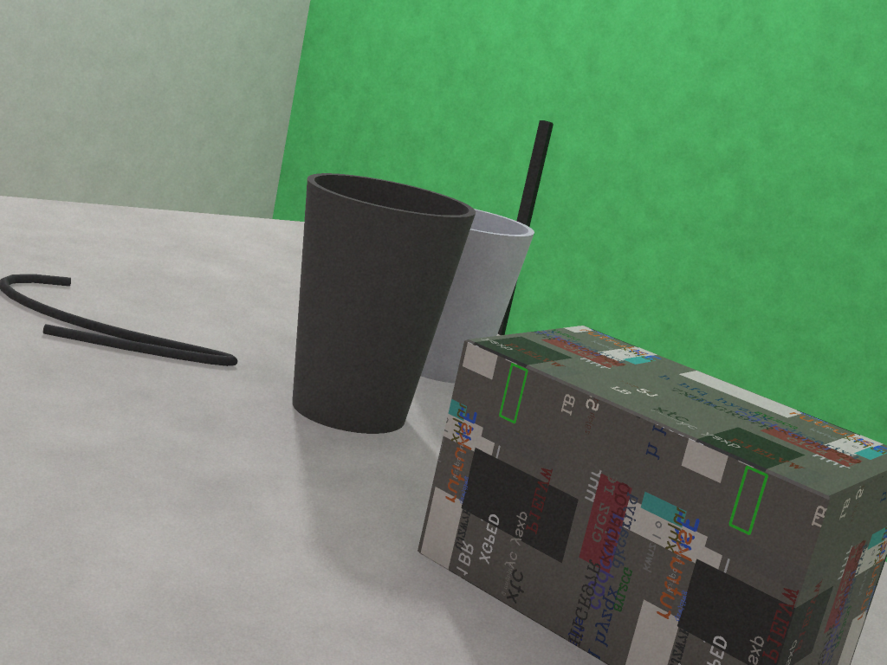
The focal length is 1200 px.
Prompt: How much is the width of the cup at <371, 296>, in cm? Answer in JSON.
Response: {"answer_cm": 6.1}

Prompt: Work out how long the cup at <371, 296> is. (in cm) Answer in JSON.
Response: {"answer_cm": 11.7}

